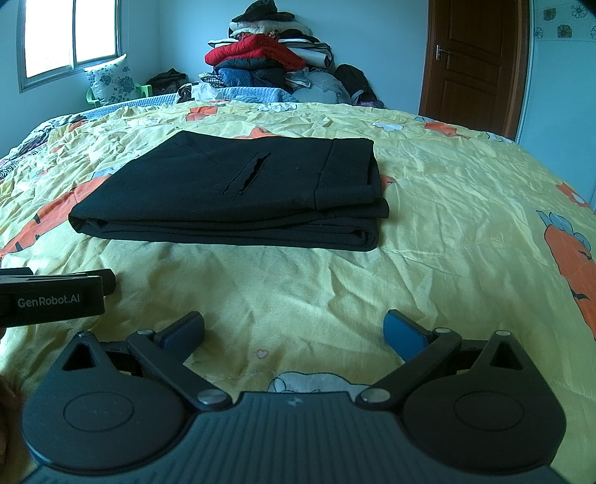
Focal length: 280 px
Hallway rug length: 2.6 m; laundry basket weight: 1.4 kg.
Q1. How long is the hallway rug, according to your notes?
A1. 2.6 m

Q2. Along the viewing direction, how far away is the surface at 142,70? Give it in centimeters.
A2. Approx. 202.2 centimeters

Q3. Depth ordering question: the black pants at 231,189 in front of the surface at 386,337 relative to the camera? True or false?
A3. False

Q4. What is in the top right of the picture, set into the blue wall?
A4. It is a brown door with a metal handle.

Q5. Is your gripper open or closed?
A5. Your gripper is open, with its two fingers wide apart.

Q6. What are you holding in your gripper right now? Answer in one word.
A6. Nothing

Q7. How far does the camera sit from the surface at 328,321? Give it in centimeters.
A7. Approx. 14.6 centimeters

